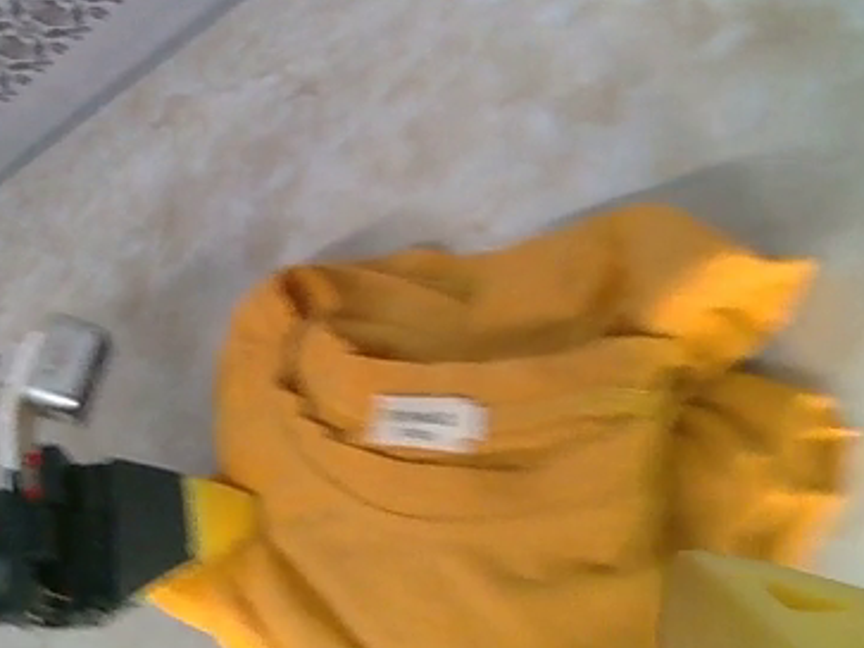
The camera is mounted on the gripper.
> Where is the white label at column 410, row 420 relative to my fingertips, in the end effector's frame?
right 3.5 cm, then down 11.7 cm, then forward 18.9 cm
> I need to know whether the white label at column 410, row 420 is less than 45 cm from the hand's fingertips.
yep
